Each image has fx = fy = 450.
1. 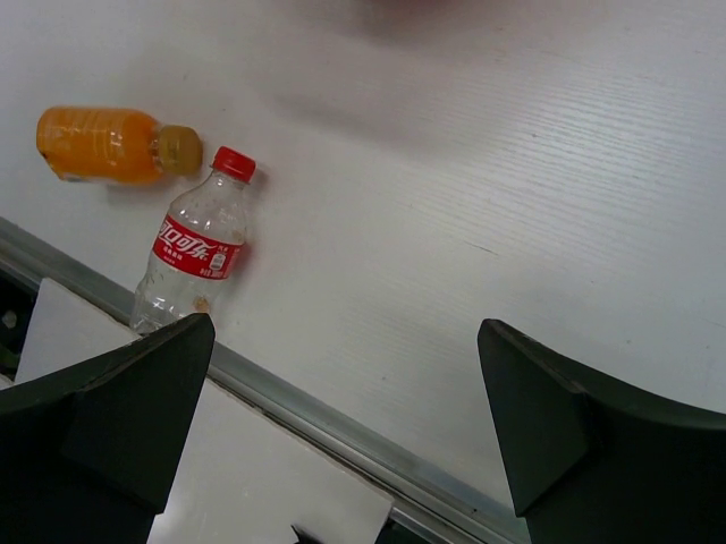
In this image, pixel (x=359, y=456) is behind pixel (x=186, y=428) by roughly 210 millimetres.
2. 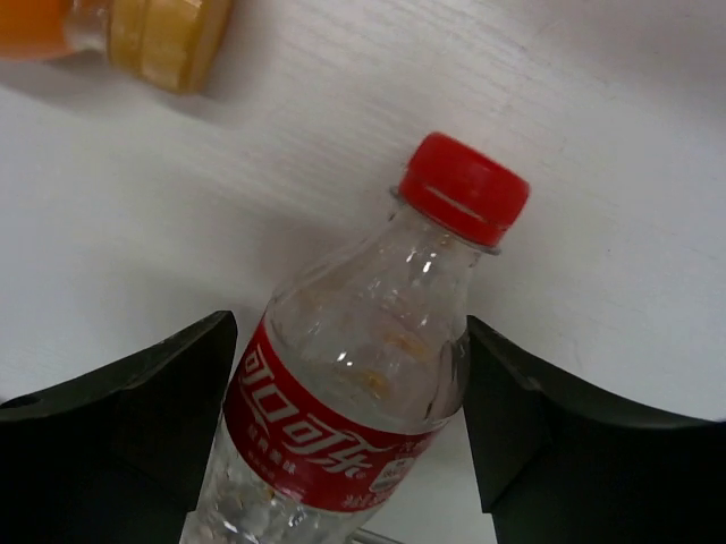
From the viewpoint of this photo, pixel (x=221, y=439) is 124 millimetres away.
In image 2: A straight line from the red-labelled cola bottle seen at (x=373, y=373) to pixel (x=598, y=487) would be 54 millimetres long.
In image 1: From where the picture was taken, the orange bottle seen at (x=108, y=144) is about 346 millimetres away.
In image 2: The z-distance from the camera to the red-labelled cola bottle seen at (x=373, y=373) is 105 millimetres.
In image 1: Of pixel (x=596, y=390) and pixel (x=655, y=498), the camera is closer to pixel (x=655, y=498).
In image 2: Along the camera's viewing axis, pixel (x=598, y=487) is 61 millimetres out.
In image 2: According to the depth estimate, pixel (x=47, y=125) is 146 millimetres from the camera.
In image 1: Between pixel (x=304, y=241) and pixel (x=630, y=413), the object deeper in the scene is pixel (x=304, y=241).
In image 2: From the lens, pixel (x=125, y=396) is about 81 millimetres away.
